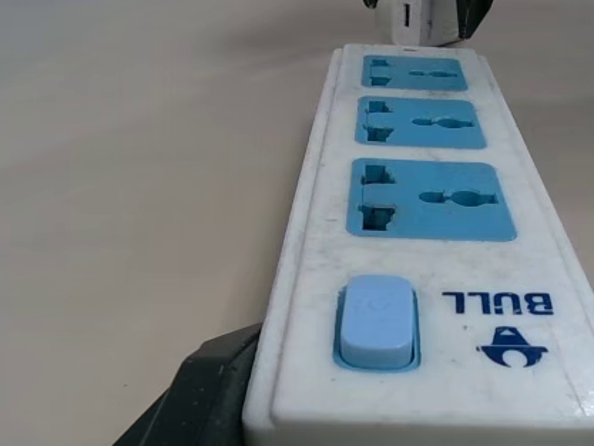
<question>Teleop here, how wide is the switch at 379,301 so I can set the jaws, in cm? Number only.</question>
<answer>1.1</answer>
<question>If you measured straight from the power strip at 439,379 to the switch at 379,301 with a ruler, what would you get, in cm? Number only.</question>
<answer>1.5</answer>
